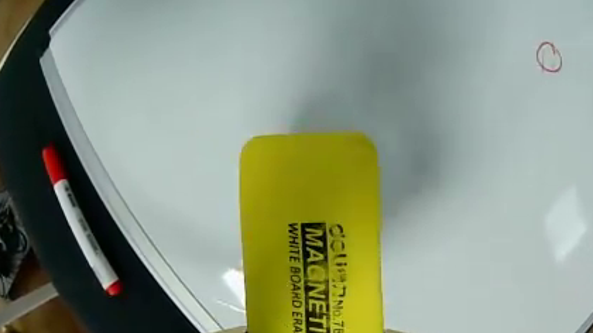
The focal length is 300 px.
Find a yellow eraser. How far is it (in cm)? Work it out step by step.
Position in the image: (311, 205)
Opposite edges: (246, 279), (380, 275)
Apparent size = sqrt((380 - 246)^2 + (279 - 275)^2) = 134 px
Actual size: about 4.1 cm
Distance = focal length * actual size / apparent size = 300 * 4.1 / 134 = 9.2 cm
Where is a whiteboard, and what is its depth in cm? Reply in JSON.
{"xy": [442, 7], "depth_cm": 17.0}
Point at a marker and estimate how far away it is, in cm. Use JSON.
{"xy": [106, 275], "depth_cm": 18.9}
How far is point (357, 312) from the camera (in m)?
0.086
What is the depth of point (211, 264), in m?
0.192
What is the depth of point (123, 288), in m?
0.200
